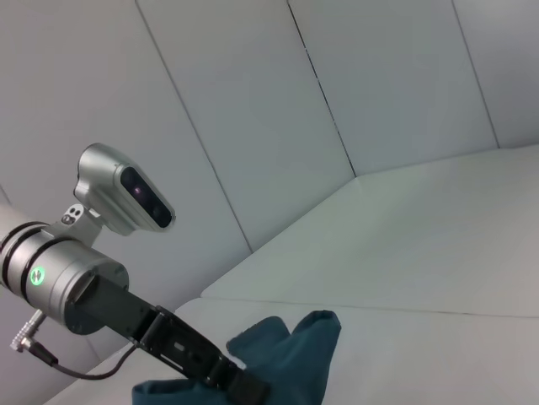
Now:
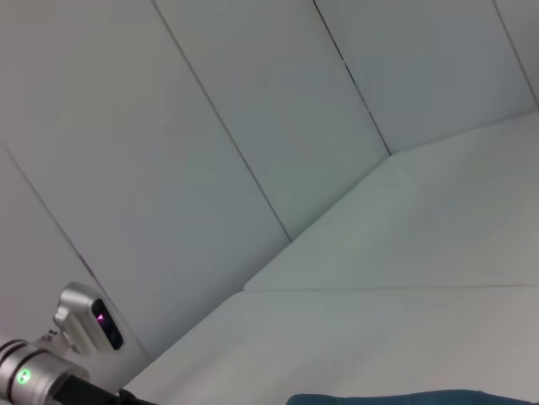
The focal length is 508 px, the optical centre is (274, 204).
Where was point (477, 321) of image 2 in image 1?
[424, 346]
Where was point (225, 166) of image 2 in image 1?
[193, 172]
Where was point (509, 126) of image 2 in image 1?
[469, 160]
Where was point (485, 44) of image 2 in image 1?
[453, 80]
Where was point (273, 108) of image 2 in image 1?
[246, 119]
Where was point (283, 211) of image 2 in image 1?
[247, 222]
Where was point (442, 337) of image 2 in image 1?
[391, 359]
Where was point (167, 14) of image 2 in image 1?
[149, 16]
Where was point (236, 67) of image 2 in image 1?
[213, 76]
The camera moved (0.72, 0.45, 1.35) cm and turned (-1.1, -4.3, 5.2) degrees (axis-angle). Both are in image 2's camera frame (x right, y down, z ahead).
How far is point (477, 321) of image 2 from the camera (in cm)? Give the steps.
Match in image 1: (424, 346)
Lens distortion: small
With the camera's turn undone = (424, 346) rotated by (1.1, 4.3, -5.2) degrees = (478, 323)
Disparity in y = 323 - 321 = 2 px, too small to triangulate
Depth: about 52.7 cm
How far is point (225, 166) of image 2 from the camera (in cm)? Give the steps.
Match in image 1: (193, 172)
Lens distortion: small
With the camera's turn undone = (193, 172) rotated by (1.1, 4.3, -5.2) degrees = (229, 168)
Disparity in x = 229 - 225 = 4 px, too small to triangulate
Depth: about 111.1 cm
